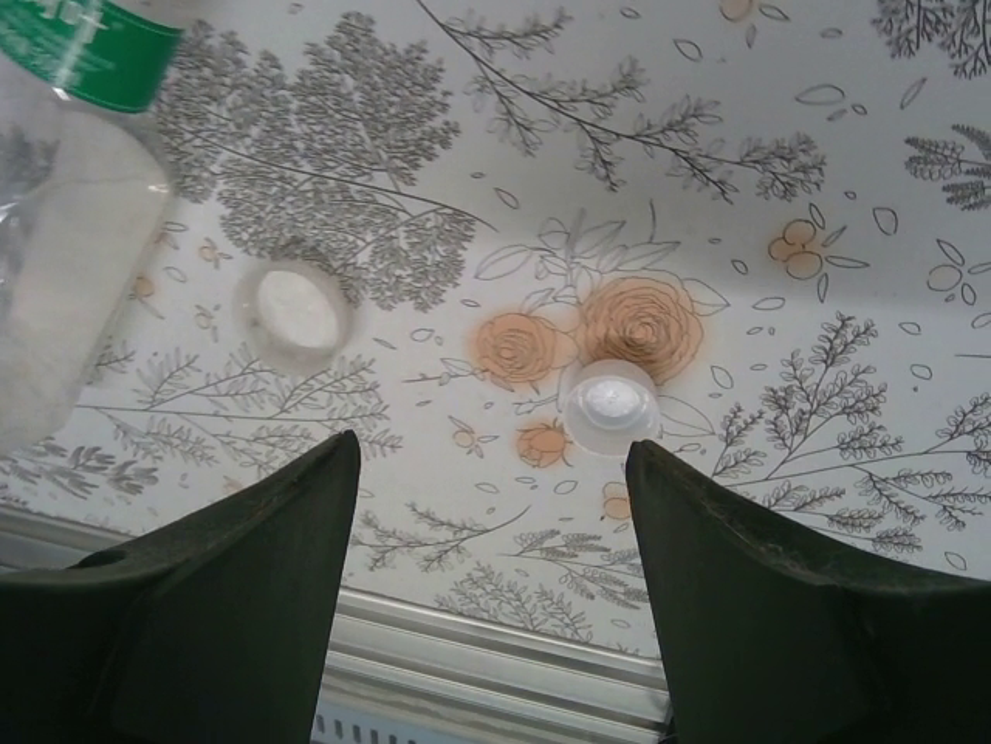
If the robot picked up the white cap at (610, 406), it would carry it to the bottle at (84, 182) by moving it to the left in the frame.
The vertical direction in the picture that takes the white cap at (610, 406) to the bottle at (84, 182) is up.
